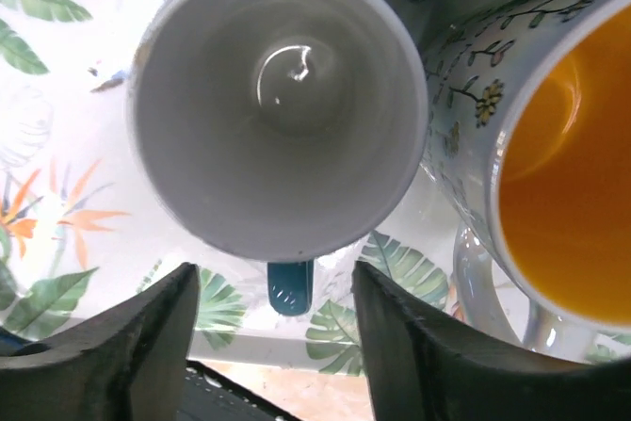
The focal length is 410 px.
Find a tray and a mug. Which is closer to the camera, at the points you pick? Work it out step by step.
Tray: at (12, 53), depth ~ 21.5 cm
Mug: at (279, 90), depth ~ 19.4 cm
Comparison: 19.4 < 21.5
Closer: mug
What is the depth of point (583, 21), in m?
0.080
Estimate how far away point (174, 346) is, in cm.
12.0
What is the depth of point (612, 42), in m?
0.150
